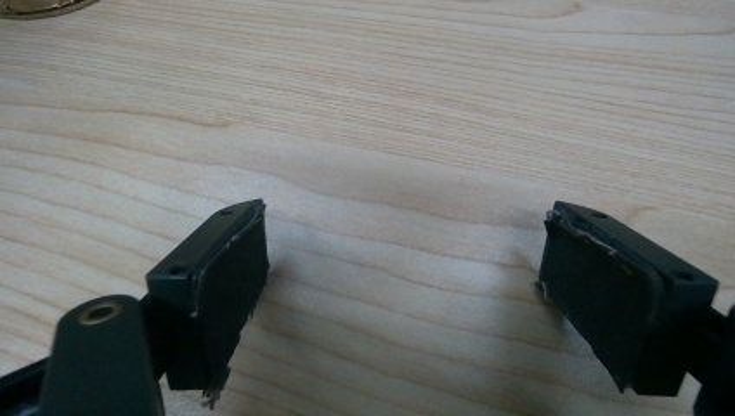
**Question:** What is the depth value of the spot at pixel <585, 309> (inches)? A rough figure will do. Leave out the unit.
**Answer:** 3

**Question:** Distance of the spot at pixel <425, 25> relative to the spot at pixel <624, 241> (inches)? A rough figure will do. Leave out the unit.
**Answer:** 5

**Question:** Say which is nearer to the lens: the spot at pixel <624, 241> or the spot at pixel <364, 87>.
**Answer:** spot at pixel <624, 241>

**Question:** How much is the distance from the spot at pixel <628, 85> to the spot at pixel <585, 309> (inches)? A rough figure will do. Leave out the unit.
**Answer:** 4

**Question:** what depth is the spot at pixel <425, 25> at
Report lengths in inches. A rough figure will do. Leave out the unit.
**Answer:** 6

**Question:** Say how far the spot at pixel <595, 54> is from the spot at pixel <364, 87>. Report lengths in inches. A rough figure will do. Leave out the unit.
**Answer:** 4

